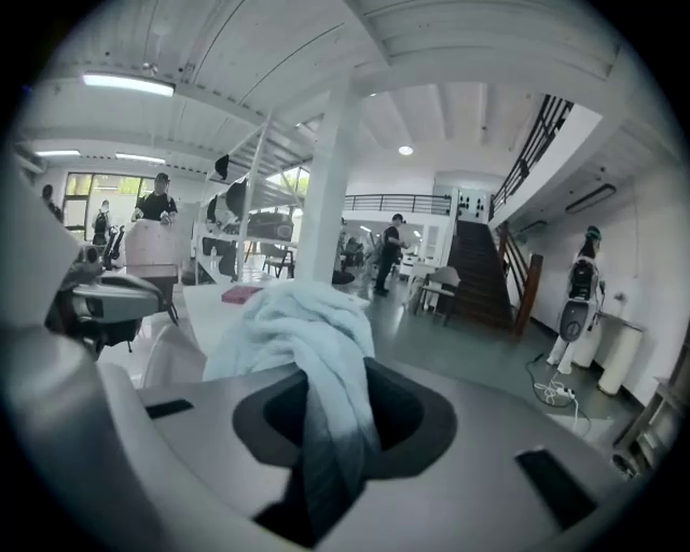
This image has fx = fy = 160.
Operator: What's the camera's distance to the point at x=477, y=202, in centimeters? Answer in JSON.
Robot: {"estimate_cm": 605.6}
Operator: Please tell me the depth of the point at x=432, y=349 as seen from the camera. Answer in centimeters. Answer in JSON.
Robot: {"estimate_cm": 150.0}
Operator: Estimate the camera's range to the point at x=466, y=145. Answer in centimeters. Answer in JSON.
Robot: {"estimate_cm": 477.0}
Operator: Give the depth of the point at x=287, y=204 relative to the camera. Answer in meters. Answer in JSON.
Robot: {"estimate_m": 1.536}
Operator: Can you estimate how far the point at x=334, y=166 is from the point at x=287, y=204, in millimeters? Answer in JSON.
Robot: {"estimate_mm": 670}
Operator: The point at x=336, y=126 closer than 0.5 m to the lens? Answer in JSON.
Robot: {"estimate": false}
